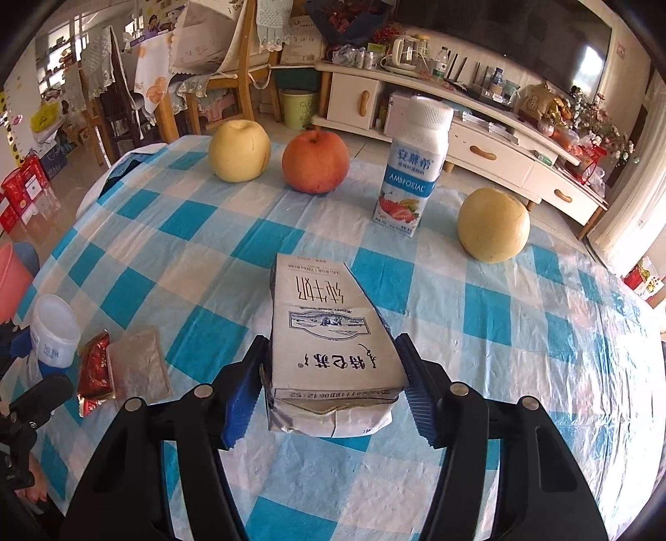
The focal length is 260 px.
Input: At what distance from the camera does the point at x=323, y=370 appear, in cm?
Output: From the viewpoint of this photo, the point at x=323, y=370 is 9.3 centimetres away.
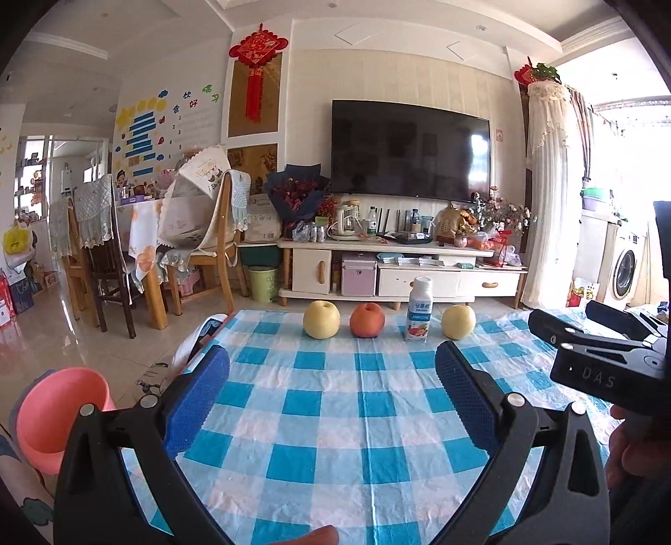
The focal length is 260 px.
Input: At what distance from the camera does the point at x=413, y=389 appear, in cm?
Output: From the viewpoint of this photo, the point at x=413, y=389 is 37.4 centimetres away.
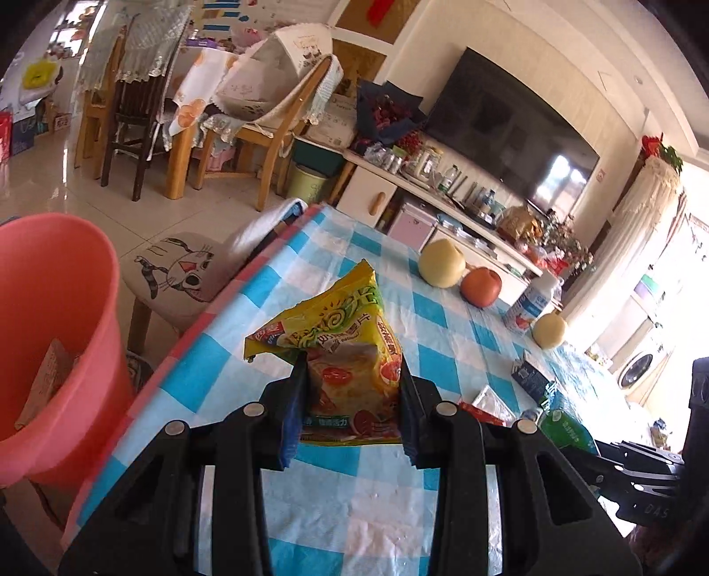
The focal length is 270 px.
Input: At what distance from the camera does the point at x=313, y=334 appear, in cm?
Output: From the viewpoint of this photo, the point at x=313, y=334 is 10.6 centimetres away.
